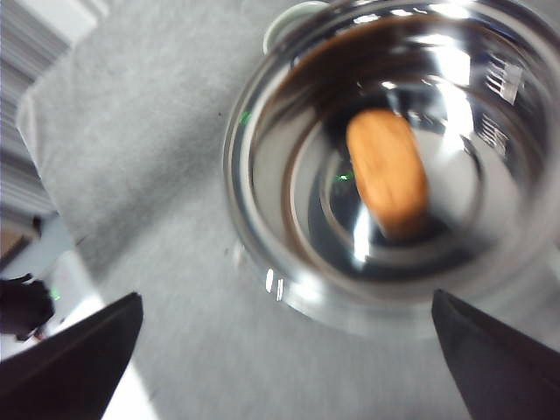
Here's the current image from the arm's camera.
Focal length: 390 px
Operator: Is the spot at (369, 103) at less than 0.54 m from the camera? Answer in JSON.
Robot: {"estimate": true}
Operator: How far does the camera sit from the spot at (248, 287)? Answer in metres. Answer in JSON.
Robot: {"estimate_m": 0.406}
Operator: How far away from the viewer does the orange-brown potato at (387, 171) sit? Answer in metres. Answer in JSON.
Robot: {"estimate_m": 0.289}
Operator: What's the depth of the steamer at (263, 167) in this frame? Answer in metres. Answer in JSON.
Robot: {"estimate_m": 0.307}
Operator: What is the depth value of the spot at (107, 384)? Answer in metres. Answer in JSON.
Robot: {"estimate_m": 0.093}
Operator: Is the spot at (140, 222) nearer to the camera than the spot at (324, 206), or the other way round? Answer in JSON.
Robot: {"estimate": "spot at (324, 206)"}
